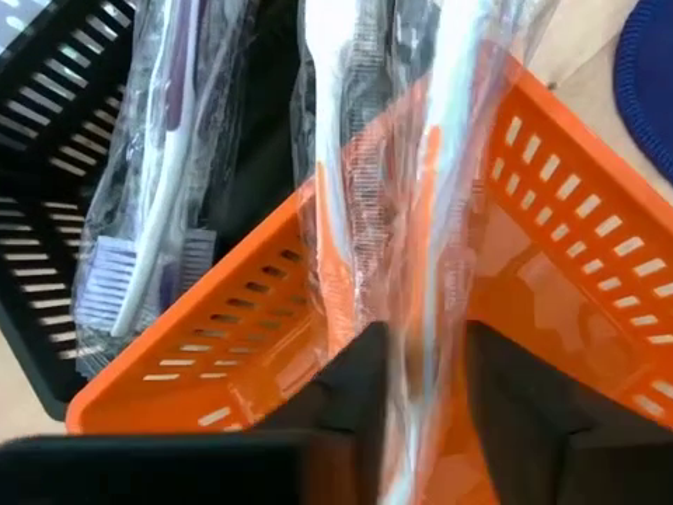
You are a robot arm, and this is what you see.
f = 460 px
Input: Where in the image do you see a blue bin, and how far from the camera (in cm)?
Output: I can't find the blue bin in this picture.
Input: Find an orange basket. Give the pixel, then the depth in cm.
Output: (588, 267), 13.1 cm
